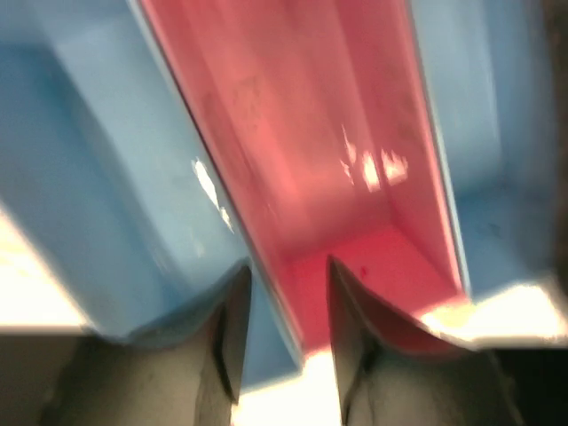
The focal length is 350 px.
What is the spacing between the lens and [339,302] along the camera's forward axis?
0.096m

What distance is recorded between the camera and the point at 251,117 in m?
0.173

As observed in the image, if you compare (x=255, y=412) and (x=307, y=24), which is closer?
(x=307, y=24)

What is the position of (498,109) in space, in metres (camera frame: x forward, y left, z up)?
(0.195, -0.119, 0.059)

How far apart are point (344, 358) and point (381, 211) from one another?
130mm

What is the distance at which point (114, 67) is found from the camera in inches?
6.32

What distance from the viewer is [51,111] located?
0.508 feet

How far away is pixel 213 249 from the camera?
20.5 cm

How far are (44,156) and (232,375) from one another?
0.395 feet

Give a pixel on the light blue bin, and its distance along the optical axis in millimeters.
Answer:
(98, 204), 168 millimeters

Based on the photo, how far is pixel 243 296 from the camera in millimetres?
122

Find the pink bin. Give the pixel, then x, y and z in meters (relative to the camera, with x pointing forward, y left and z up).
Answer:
(337,177), at (0.193, -0.027, 0.020)

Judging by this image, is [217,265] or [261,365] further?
[217,265]

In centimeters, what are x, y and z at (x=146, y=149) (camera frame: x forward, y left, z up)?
(17.8, 7.3, 3.3)

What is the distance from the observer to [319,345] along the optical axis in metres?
0.162

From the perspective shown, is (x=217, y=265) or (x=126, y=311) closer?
(x=126, y=311)

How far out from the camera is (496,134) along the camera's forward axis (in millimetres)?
202

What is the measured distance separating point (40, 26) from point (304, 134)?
12.7 centimetres

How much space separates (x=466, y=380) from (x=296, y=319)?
0.468 feet
